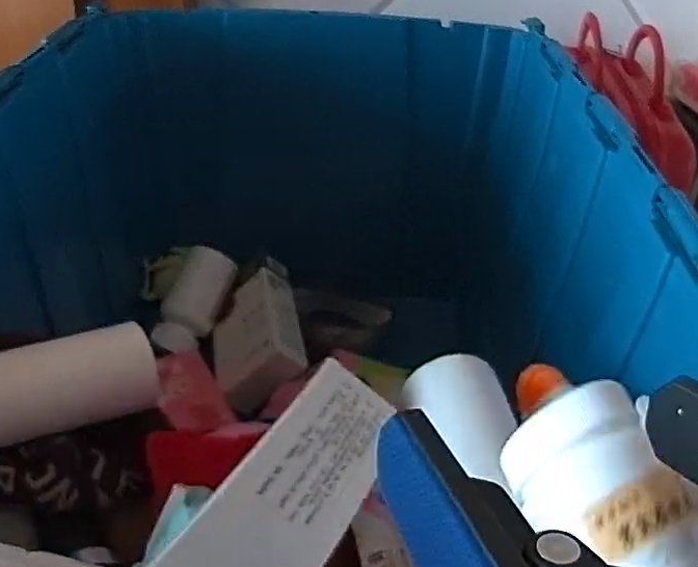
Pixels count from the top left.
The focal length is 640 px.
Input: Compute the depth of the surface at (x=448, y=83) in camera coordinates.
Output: From where the picture was taken, the surface at (x=448, y=83) is about 554 mm away.
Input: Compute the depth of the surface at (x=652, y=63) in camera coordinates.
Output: From where the picture was taken, the surface at (x=652, y=63) is about 760 mm away.
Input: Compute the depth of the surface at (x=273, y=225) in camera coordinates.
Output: From where the picture was taken, the surface at (x=273, y=225) is about 624 mm away.
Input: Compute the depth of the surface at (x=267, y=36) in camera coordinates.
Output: From where the picture was taken, the surface at (x=267, y=36) is about 528 mm away.
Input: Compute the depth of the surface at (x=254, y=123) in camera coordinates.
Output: From where the picture was taken, the surface at (x=254, y=123) is about 569 mm away.
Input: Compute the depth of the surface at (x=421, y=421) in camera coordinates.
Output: From where the picture was taken, the surface at (x=421, y=421) is about 114 mm away.
